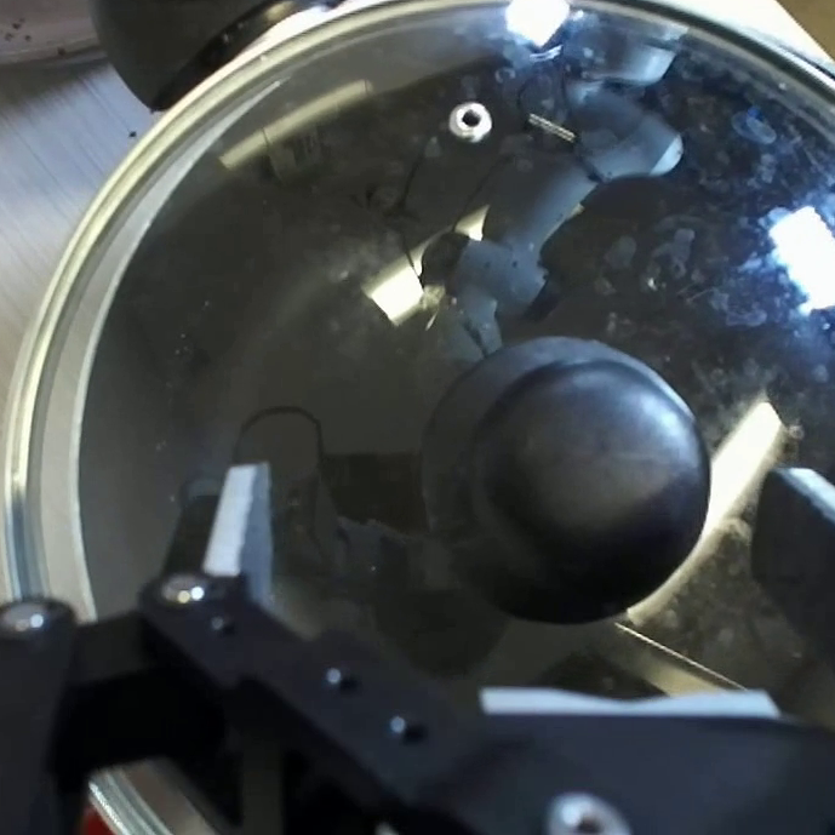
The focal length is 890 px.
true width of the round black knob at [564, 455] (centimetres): 5.4
